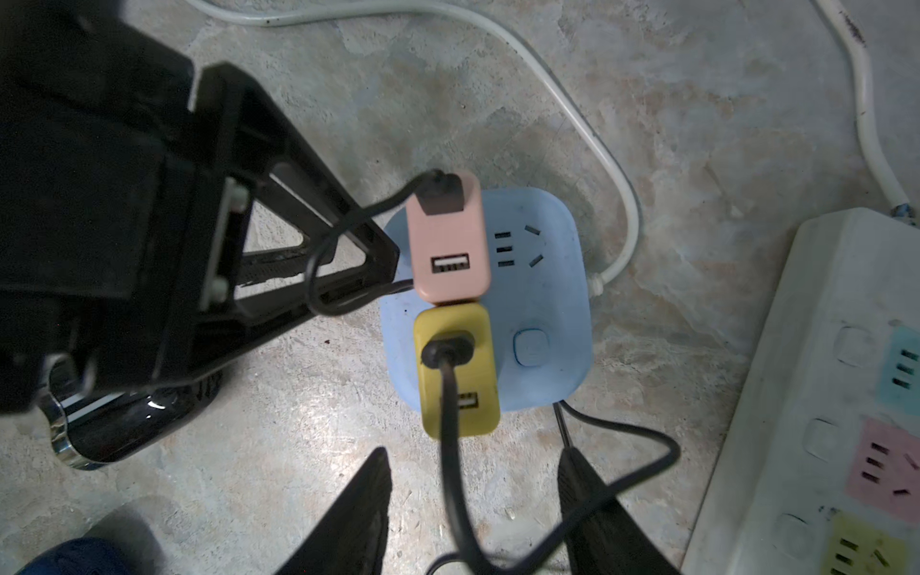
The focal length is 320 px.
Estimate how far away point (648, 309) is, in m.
0.177
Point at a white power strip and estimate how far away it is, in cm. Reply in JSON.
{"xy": [812, 496], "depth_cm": 14.3}
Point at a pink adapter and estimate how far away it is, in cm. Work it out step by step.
Pixel: (452, 272)
Edges: (408, 241), (485, 232)
Apparent span = √((485 − 408)² + (241 − 232)²) = 78 px
Physical span ≈ 2.5 cm
Distance = focal length × physical span / apparent span = 320 × 2.5 / 78 = 10.3 cm
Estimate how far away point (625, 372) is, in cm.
17.5
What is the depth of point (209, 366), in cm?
7.4
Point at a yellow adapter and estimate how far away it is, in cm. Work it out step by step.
Pixel: (442, 320)
Edges: (418, 374), (495, 366)
Apparent span = √((495 − 418)² + (374 − 366)²) = 77 px
Physical span ≈ 2.4 cm
Distance = focal length × physical span / apparent span = 320 × 2.4 / 77 = 10.0 cm
